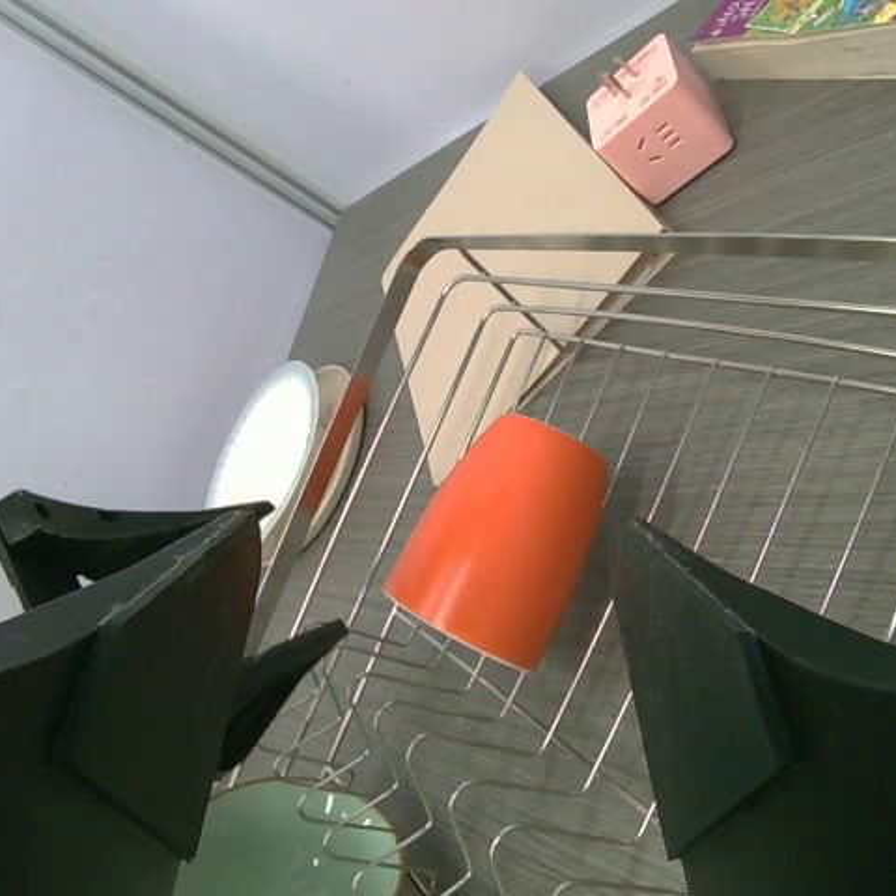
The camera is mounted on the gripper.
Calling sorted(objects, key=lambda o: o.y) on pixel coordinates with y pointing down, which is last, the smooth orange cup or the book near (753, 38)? the smooth orange cup
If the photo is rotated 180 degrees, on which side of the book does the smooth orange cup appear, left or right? right
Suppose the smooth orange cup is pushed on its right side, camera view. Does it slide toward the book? no
